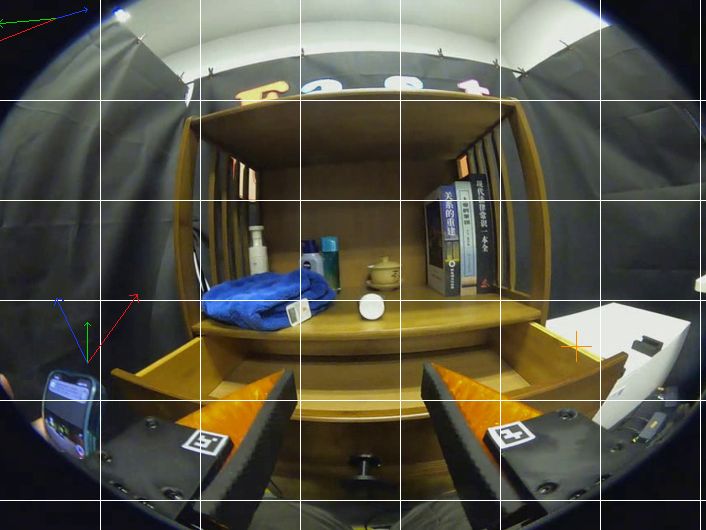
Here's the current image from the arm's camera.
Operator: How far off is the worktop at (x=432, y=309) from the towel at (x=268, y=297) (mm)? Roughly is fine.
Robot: 274mm.
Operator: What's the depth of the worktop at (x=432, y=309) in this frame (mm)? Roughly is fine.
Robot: 449mm.
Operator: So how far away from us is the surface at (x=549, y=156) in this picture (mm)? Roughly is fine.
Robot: 1078mm.
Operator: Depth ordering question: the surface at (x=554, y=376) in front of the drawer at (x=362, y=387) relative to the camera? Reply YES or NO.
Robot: YES.
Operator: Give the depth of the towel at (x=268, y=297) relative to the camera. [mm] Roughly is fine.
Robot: 361mm.
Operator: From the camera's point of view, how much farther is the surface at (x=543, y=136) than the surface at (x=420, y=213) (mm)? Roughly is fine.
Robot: 354mm.
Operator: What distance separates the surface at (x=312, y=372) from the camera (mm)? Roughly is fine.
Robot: 445mm.
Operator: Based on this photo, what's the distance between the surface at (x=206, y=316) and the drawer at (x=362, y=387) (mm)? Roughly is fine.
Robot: 301mm.
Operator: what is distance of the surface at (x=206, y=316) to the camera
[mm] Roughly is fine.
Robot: 421mm.
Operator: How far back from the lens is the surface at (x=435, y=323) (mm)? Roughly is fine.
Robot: 371mm.
